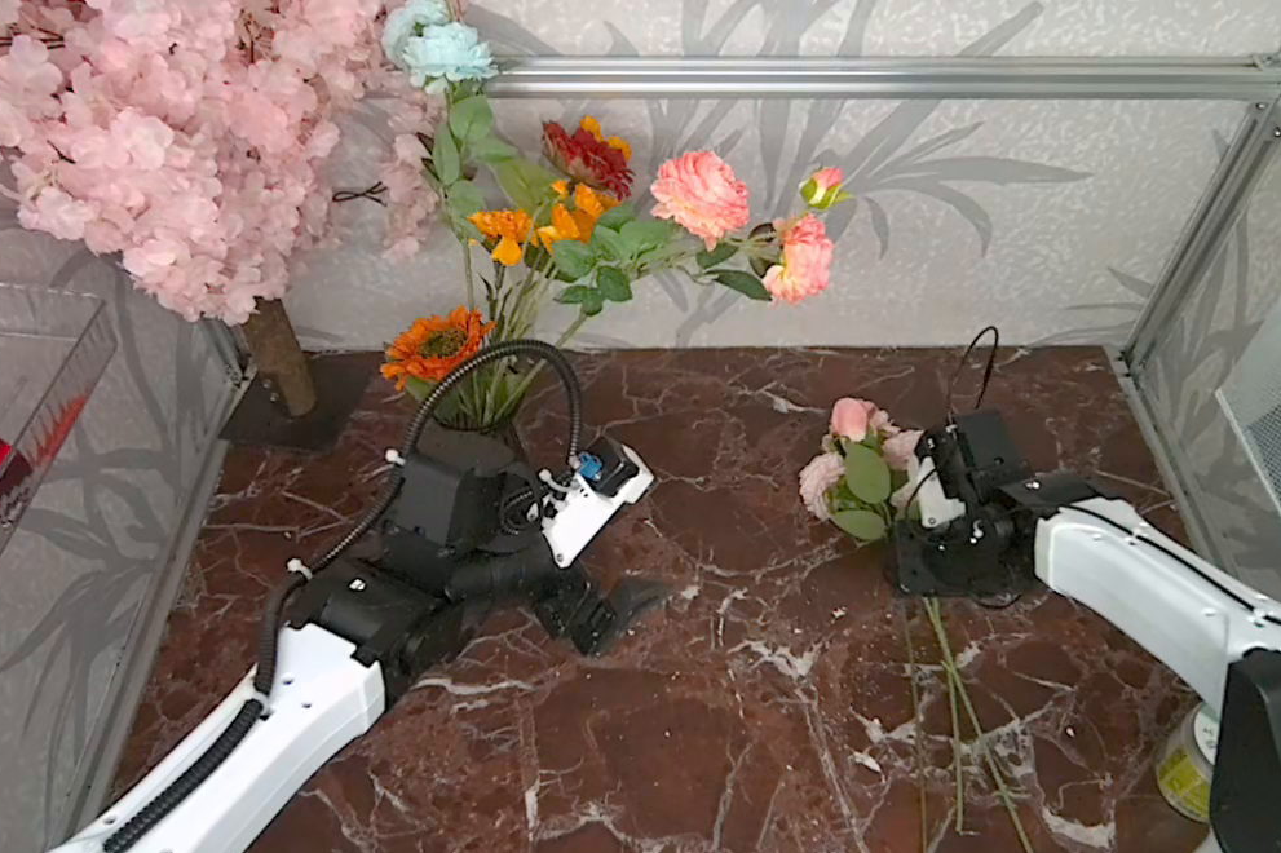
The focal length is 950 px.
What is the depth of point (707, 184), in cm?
70.6
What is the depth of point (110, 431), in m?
1.012
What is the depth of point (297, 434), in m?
1.154
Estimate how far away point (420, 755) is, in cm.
90.0
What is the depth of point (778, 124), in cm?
103.2
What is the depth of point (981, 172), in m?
1.073
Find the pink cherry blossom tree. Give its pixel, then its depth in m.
(215, 111), 0.809 m
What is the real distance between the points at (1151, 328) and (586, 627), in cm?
91.1
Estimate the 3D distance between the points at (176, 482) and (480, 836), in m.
0.596
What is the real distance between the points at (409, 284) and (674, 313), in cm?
33.7
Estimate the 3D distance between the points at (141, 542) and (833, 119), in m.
0.902
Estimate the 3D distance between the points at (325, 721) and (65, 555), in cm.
58.3
